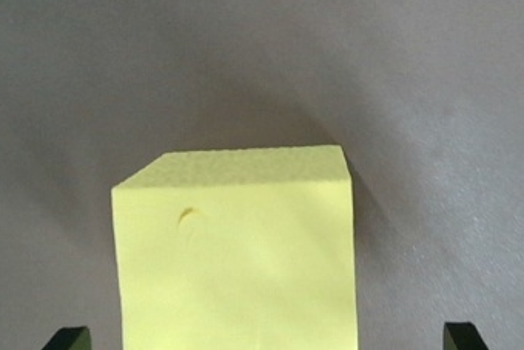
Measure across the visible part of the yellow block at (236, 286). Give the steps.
Physical span: about 5.9 cm
Endpoints: (121, 291), (353, 281)
Span in pixels = sqrt((353 - 121)^2 + (291 - 281)^2) = 232 px
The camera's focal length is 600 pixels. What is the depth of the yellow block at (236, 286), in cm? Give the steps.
Depth = focal length * physical span / span in pixels = 600 * 5.9 / 232 = 15.3 cm
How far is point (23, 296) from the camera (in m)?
0.208
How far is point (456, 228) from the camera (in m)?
0.205
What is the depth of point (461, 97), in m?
0.201
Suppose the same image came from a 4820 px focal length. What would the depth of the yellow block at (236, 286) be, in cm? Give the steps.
Depth = focal length * physical span / span in pixels = 4820 * 5.9 / 232 = 122.6 cm
